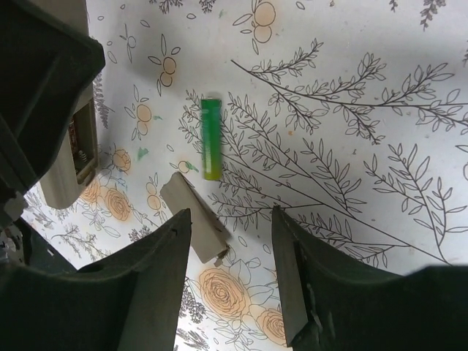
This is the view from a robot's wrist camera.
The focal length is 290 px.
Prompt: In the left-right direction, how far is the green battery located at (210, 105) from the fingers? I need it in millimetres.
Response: Left 11 millimetres

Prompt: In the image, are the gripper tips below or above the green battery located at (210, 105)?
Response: Below

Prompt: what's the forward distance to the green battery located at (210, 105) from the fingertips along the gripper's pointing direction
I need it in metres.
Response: Approximately 0.041 metres

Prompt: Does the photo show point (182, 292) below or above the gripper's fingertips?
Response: Below

